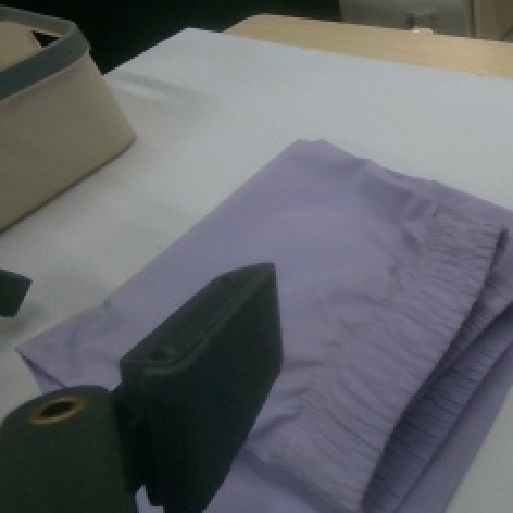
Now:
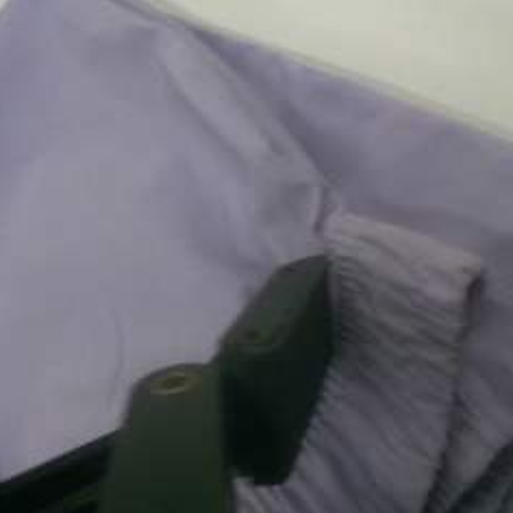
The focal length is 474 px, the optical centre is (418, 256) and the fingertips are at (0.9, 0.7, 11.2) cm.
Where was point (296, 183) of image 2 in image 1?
[425, 199]
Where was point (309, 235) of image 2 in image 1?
[430, 218]
